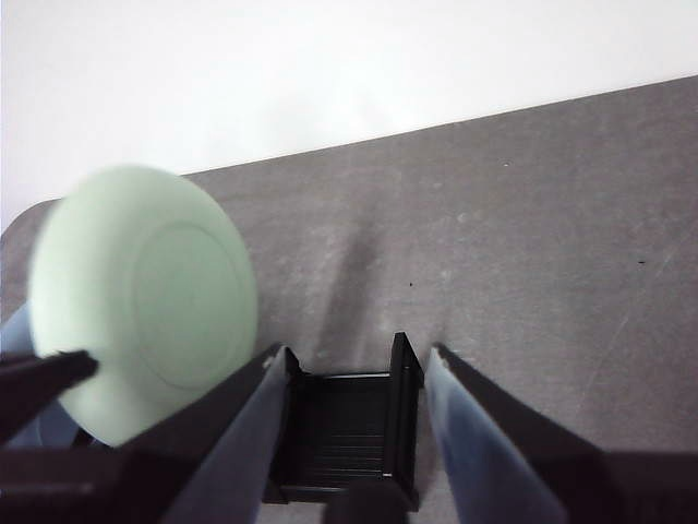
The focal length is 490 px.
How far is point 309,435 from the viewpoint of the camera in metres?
0.46

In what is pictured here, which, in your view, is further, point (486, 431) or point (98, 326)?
point (98, 326)

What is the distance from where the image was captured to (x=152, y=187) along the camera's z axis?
1.083 ft

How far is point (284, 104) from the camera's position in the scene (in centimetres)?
73.3

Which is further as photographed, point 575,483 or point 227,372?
point 227,372

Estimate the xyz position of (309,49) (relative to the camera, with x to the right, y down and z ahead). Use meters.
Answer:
(-0.066, -0.285, 0.667)

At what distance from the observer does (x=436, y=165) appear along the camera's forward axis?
25.89 inches

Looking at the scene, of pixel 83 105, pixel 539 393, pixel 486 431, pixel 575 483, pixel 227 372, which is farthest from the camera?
pixel 83 105

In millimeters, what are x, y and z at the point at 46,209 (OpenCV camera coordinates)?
(-585, -97, 928)

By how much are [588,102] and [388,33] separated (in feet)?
0.90

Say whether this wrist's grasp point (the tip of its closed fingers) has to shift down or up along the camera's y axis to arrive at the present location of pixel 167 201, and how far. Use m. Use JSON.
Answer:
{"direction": "up", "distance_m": 0.066}

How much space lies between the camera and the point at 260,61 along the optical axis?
27.14 inches

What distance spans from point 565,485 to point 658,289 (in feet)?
1.49

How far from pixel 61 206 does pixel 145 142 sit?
574 mm

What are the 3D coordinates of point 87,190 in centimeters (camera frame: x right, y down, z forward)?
(-16.6, -4.3, 30.4)

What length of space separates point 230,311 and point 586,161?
0.44m

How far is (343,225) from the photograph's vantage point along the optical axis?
2.101ft

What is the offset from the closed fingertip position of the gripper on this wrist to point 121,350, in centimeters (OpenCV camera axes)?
(-13.6, 2.6, 15.1)

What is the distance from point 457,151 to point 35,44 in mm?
622

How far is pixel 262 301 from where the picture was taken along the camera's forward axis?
0.60 meters

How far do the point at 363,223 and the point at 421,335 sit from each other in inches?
7.56

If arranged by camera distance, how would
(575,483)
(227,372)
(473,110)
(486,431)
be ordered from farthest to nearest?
(473,110) > (227,372) > (486,431) > (575,483)

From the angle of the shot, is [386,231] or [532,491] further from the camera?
[386,231]

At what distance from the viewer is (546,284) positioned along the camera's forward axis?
488mm

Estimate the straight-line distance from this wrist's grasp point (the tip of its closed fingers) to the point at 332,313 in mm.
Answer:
420

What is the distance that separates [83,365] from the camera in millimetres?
267

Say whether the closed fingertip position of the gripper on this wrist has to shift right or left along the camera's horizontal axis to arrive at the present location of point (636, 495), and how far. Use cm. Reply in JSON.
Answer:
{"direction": "right", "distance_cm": 3.0}
